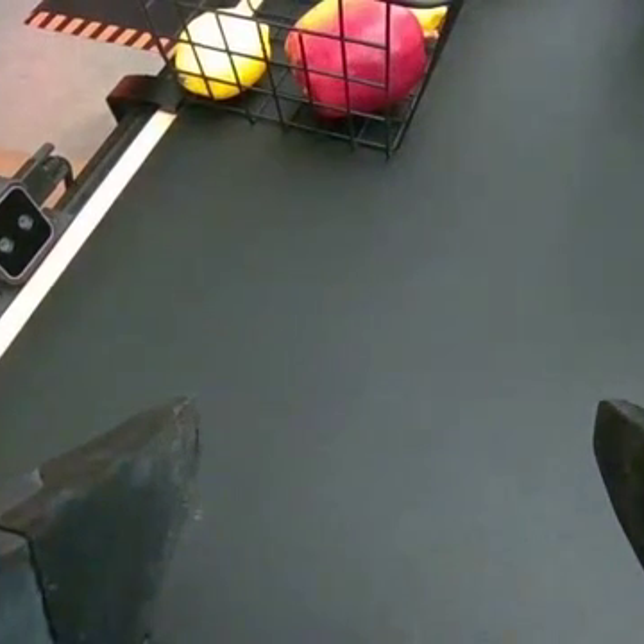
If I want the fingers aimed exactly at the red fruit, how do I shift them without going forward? Left by 3.5cm, then up by 9.0cm.
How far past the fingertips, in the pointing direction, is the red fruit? About 30.1cm.
